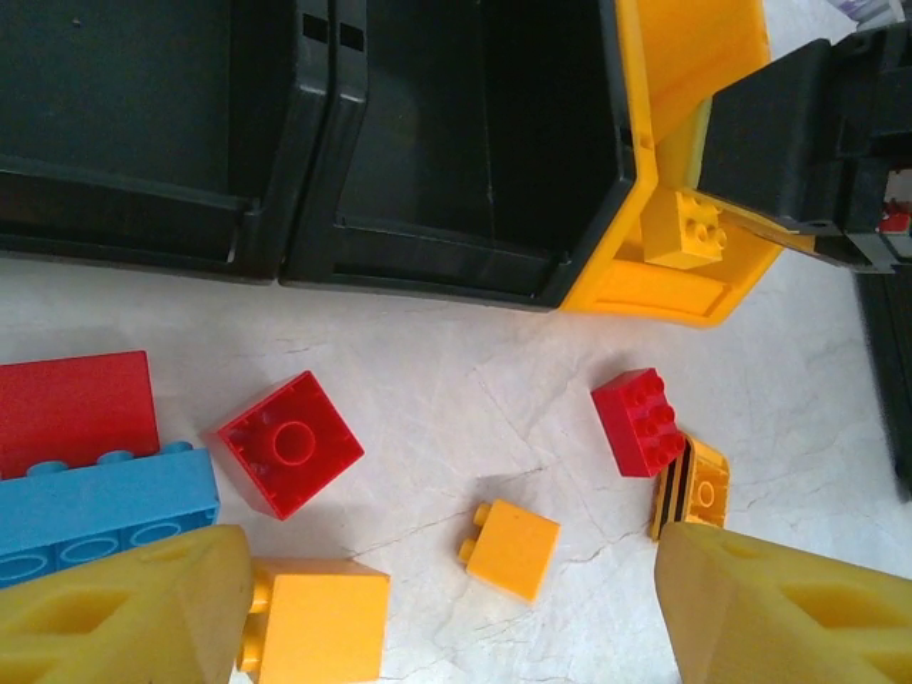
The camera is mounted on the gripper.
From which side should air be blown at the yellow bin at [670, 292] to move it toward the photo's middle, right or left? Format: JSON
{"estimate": "right"}
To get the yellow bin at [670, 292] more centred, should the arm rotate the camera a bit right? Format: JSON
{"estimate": "yes"}
